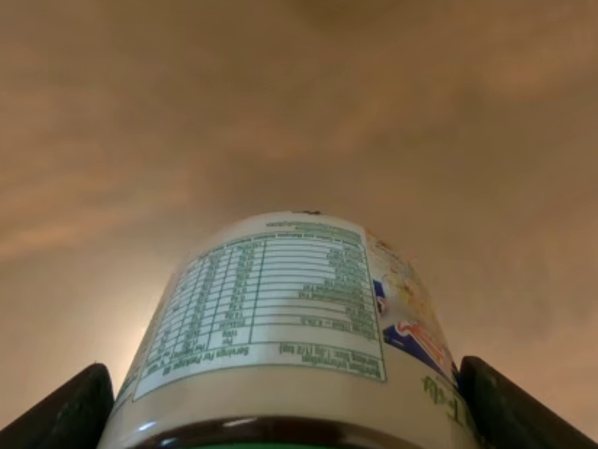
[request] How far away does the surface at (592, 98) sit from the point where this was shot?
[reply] The distance between the lens and the surface at (592, 98) is 33.4 centimeters.
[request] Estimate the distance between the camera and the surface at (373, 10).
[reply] The surface at (373, 10) has a depth from the camera of 31.1 centimeters.
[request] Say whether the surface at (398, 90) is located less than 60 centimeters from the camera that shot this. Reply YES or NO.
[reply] YES
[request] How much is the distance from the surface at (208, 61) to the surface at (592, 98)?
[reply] The 3D distance between the surface at (208, 61) and the surface at (592, 98) comes to 26.5 centimeters.
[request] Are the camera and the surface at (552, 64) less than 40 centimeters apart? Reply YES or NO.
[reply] YES
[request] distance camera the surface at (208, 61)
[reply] From the viewpoint of this photo, the surface at (208, 61) is 30.7 centimeters away.
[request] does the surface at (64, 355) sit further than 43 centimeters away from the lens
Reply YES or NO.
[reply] NO
